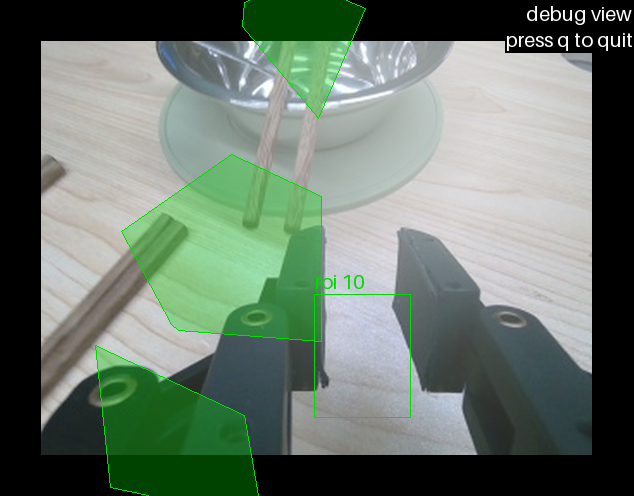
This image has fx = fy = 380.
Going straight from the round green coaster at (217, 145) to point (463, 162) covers 0.129m.
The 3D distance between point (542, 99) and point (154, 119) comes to 0.233m.
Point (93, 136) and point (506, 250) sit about 0.226m from each other.
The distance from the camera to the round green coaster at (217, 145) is 0.199m.
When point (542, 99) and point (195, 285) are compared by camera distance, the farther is point (542, 99).
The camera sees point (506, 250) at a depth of 0.159m.
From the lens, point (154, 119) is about 0.223m away.
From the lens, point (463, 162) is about 0.190m away.
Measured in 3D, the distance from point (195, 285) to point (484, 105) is 0.189m.
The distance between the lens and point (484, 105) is 0.217m.
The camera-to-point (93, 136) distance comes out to 0.216m.
